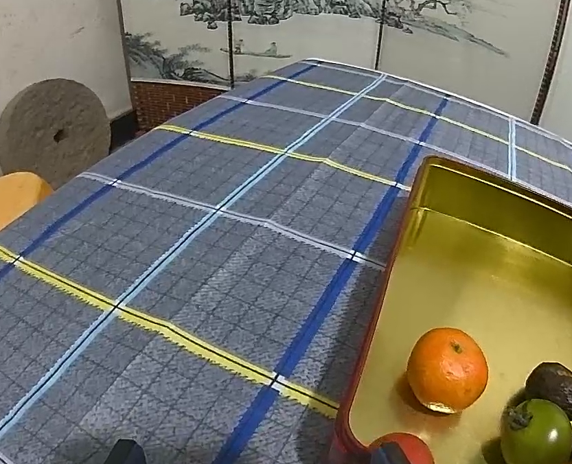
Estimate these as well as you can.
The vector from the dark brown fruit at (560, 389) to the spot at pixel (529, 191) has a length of 6.3 in.
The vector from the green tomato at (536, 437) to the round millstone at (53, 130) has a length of 62.1 in.
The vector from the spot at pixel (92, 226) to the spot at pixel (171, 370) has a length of 5.8 in.
